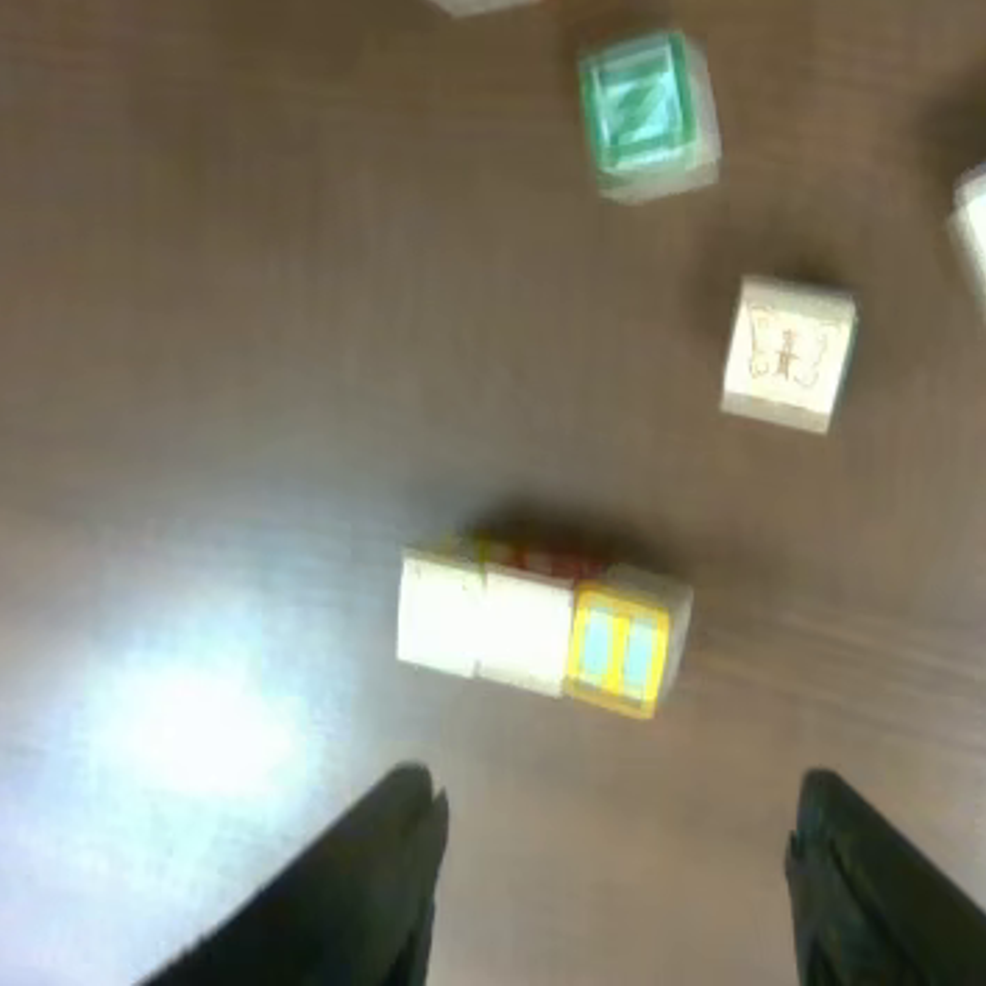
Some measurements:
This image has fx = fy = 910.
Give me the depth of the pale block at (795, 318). Somewhere near 246 millimetres.
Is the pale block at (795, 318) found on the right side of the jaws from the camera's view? yes
